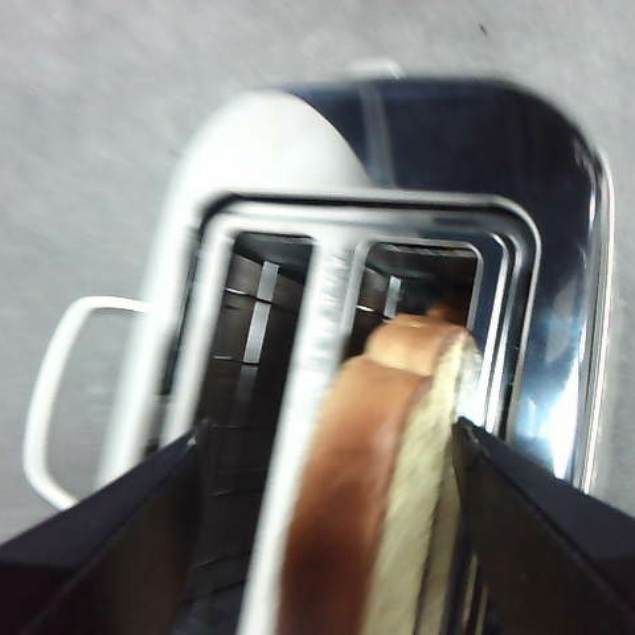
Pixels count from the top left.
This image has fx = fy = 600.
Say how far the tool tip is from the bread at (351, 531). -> I'd put it at 1.3 cm.
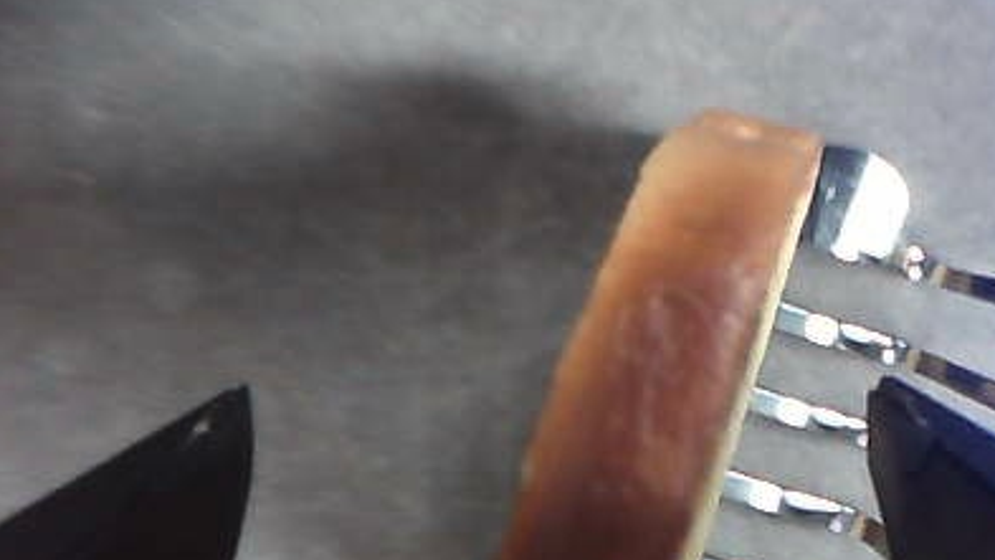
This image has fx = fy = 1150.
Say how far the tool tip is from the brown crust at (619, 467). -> I'd put it at 1.6 cm.
